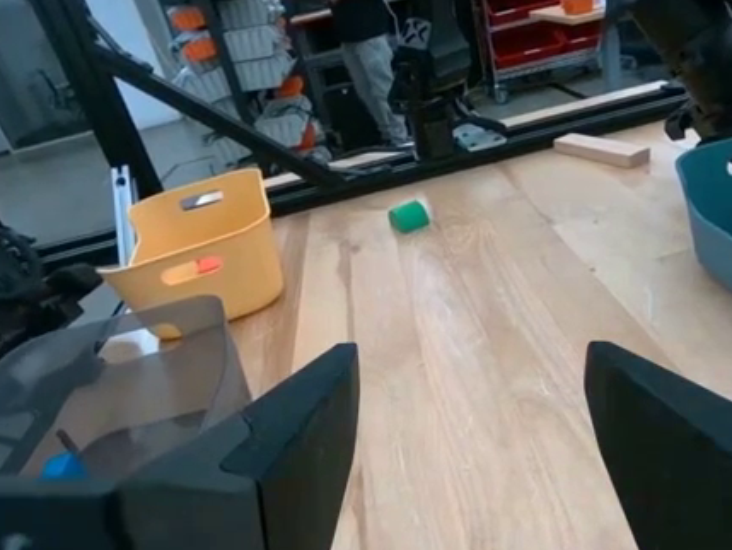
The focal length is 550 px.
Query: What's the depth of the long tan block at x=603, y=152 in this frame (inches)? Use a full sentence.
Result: The depth of the long tan block at x=603, y=152 is 22.7 inches.
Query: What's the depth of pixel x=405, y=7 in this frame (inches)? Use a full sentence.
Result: The depth of pixel x=405, y=7 is 24.0 inches.
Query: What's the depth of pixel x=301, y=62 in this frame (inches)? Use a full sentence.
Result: The depth of pixel x=301, y=62 is 133.8 inches.
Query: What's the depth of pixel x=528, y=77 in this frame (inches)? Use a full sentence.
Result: The depth of pixel x=528, y=77 is 158.2 inches.
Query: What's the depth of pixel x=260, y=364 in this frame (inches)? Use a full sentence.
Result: The depth of pixel x=260, y=364 is 16.3 inches.
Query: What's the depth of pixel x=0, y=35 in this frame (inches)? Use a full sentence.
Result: The depth of pixel x=0, y=35 is 191.6 inches.
